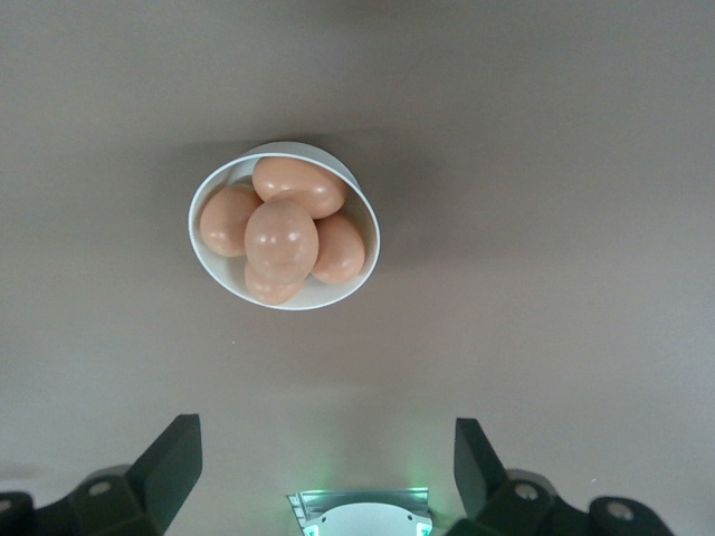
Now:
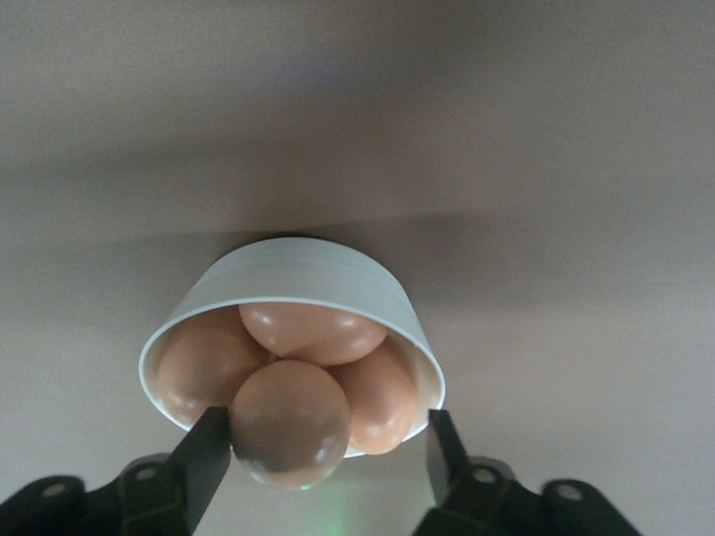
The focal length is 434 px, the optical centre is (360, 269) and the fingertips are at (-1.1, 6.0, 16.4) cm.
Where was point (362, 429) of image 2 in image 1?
[326, 266]
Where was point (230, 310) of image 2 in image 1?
[246, 185]
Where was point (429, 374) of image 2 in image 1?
[373, 238]
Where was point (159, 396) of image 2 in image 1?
[199, 240]
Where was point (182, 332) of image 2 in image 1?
[216, 195]
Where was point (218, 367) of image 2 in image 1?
[238, 214]
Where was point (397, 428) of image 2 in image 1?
[348, 268]
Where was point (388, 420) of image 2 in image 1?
[343, 262]
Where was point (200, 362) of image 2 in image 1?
[227, 211]
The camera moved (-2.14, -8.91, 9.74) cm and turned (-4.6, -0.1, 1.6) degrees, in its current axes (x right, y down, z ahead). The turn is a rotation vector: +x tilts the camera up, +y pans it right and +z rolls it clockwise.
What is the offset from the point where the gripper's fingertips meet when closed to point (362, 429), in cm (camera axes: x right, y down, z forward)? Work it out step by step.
Match in image 1: (326, 266)
Lens distortion: small
Without the rotation = (326, 266) rotated by (4.6, 0.1, -1.6) degrees = (326, 232)
Disparity in y = 232 − 429 = -197 px
Pixels from centre = 232 − 269 = -37 px
Depth = (focal length × move down − pixels from centre × move ahead) / disparity = (434 × (-8.91) − (-37) × 9.74) / (-197) = (-3866.94 − (-360.38)) / (-197) = -3506.56 / (-197) = 17.8 cm
Right of the camera = (x − centre x) × depth / focal length = (362 − 360) × 17.8 / 434 = 0.1 cm
Down from the camera = (y − centre y) × depth / focal length = (429 − 269) × 17.8 / 434 = 6.6 cm
From the fingertips = (right, down, depth) − fingertips = (0.1, 6.6, 17.8) − (-1.1, 6.0, 16.4) = (1.2, 0.6, 1.4) cm
Is that point where the fingertips would close? maybe
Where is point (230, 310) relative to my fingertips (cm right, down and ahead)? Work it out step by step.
Match in image 1: (246, 185)
Lens distortion: small
Without the rotation = (246, 185) rotated by (4.6, 0.1, -1.6) degrees = (242, 152)
Disparity in y = 152 − 310 = -158 px
Pixels from centre = 152 − 269 = -117 px
Depth = (focal length × move down − pixels from centre × move ahead) / disparity = (434 × (-8.91) − (-117) × 9.74) / (-158) = (-3866.94 − (-1139.58)) / (-158) = -2727.36 / (-158) = 17.3 cm
Right of the camera = (x − centre x) × depth / focal length = (230 − 360) × 17.3 / 434 = -5.2 cm
Down from the camera = (y − centre y) × depth / focal length = (310 − 269) × 17.3 / 434 = 1.6 cm
From the fingertips = (right, down, depth) − fingertips = (-5.2, 1.6, 17.3) − (-1.1, 6.0, 16.4) = (-4.1, -4.4, 0.9) cm
Is that point where the fingertips would close? no
